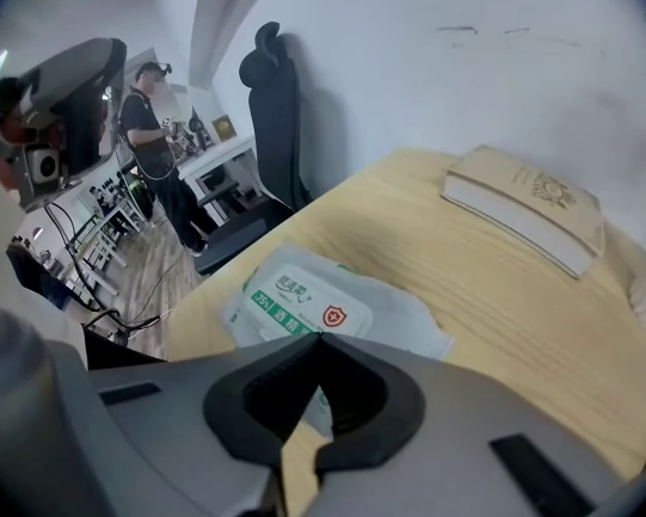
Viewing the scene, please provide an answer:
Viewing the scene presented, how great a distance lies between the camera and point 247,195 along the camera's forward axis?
92.71 inches

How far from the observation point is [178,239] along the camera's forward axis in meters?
2.188

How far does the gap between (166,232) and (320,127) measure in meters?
3.340

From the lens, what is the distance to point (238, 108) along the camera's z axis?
3.438 ft

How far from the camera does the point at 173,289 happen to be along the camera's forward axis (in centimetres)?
152.0

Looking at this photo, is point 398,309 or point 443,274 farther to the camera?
point 443,274

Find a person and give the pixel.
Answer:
(153, 125)

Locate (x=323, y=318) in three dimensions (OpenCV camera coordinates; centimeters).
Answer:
(0.0, 4.6, 13.5)

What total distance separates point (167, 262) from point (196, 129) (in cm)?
169.9

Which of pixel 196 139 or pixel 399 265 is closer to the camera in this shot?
pixel 399 265

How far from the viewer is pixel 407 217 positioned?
0.235 m

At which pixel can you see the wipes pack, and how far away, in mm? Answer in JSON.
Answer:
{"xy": [302, 302], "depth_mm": 147}

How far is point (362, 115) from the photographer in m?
0.417

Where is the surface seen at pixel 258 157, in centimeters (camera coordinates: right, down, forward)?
(-32.8, -51.0, 80.3)

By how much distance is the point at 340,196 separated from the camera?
1.032ft

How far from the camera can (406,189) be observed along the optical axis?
0.276m

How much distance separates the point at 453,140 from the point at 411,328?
398mm

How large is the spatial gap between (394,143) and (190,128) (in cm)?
257.2

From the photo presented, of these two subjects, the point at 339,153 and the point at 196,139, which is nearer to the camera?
the point at 339,153
